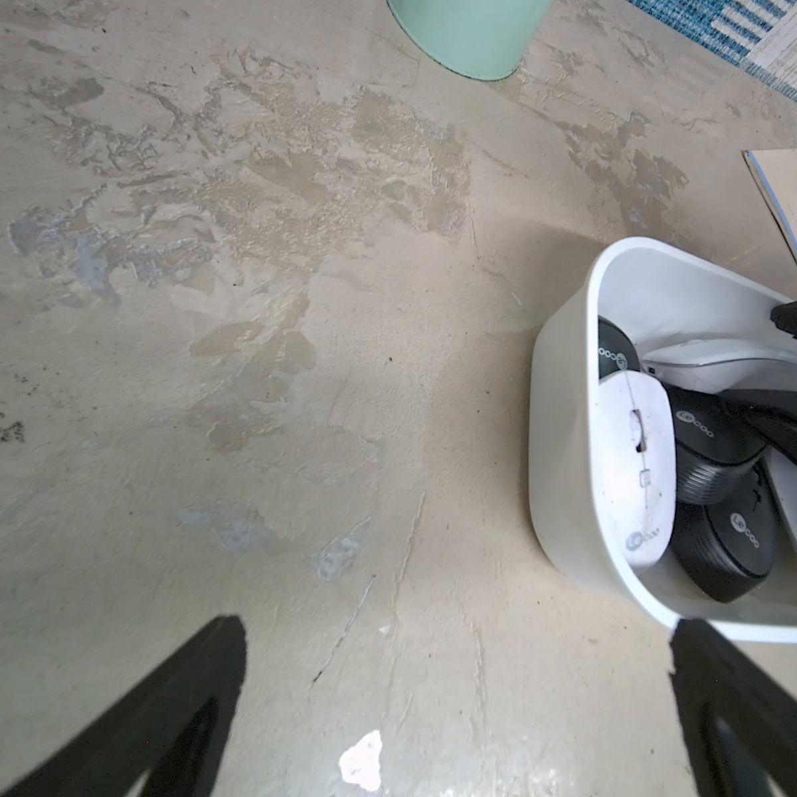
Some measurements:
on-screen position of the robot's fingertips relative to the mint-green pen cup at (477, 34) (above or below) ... below
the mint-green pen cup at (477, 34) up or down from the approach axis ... up
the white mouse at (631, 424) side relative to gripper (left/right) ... right
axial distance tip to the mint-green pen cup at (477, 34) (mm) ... 272
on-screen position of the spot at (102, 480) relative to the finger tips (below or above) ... above
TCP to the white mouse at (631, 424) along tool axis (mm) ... 100
